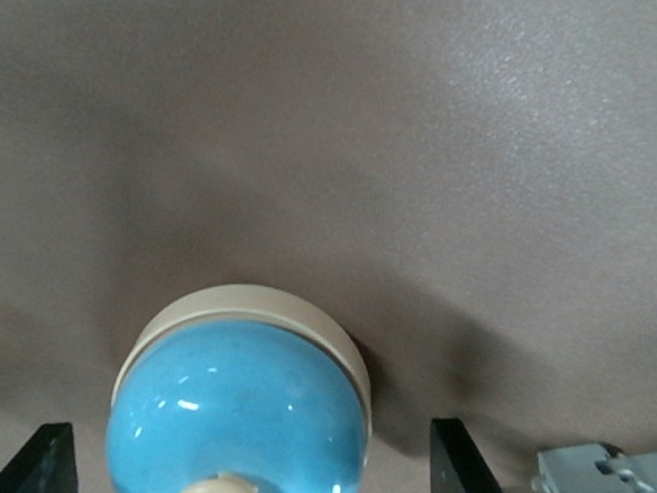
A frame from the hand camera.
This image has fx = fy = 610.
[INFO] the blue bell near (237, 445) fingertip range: 5.0 cm.
